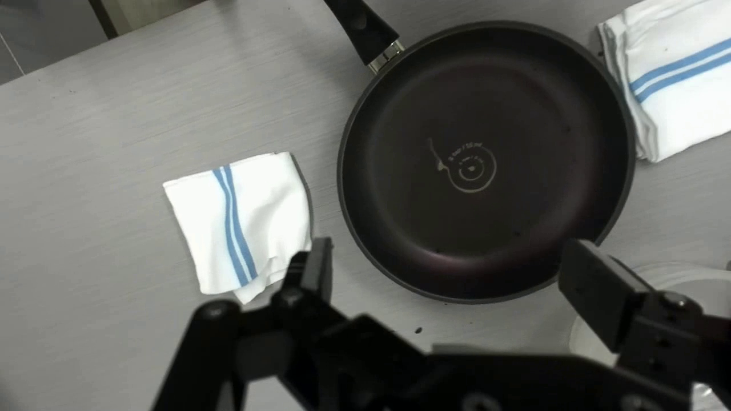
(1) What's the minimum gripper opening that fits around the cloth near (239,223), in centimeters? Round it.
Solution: ~16 cm
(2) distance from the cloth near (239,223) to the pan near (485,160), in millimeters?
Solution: ~288 mm
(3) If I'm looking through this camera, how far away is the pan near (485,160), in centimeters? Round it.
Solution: ~47 cm
